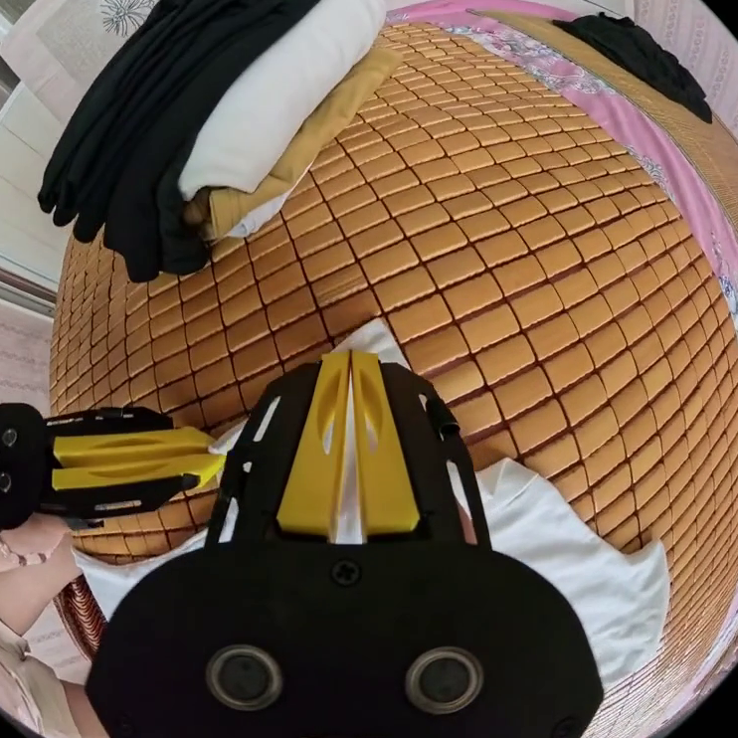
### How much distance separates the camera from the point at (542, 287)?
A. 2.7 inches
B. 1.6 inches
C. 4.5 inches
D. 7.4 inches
D.

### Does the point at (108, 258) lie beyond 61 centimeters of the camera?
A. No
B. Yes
A.

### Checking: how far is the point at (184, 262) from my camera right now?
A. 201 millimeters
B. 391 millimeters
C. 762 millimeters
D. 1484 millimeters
A.

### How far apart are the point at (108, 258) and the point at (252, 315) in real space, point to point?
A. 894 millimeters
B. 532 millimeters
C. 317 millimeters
C.

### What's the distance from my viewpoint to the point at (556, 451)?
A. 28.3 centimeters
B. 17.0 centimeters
B.

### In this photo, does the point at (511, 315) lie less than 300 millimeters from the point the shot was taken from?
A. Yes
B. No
A.

